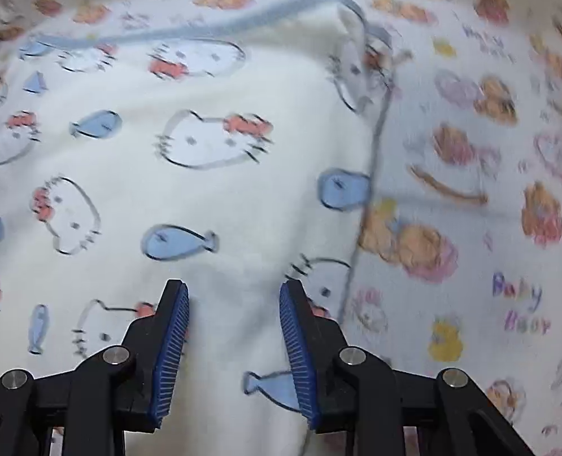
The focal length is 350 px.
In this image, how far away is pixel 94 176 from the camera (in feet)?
0.52

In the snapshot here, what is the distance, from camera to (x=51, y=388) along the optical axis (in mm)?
64

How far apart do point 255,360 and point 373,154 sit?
3.98 inches

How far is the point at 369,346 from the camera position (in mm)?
129

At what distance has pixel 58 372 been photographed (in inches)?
4.75

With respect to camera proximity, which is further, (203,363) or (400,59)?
(400,59)

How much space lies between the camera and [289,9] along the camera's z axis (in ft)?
0.47

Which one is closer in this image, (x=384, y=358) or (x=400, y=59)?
(x=384, y=358)

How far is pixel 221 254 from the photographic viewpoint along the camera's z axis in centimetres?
13.2

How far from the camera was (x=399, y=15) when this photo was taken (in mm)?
194

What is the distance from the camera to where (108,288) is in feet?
0.44

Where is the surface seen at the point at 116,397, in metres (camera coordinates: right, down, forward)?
(-0.035, 0.039, 0.065)

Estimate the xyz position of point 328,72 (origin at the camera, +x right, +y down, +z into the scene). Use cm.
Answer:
(2.4, -7.1, 14.9)

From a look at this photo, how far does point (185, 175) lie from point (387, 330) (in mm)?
108

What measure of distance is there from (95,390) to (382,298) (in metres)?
0.11

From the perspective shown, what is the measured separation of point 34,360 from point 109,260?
2.51 inches

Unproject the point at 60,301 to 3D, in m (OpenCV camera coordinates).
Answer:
(-0.099, 0.036, 0.133)

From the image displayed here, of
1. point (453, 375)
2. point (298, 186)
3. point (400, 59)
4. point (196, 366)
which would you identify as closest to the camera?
point (453, 375)

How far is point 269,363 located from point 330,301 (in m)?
0.03

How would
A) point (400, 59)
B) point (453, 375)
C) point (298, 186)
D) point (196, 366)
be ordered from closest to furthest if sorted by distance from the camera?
point (453, 375)
point (196, 366)
point (298, 186)
point (400, 59)

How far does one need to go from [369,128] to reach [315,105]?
0.03 m

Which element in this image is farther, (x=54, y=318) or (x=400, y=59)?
(x=400, y=59)

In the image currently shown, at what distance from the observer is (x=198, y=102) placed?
0.16m
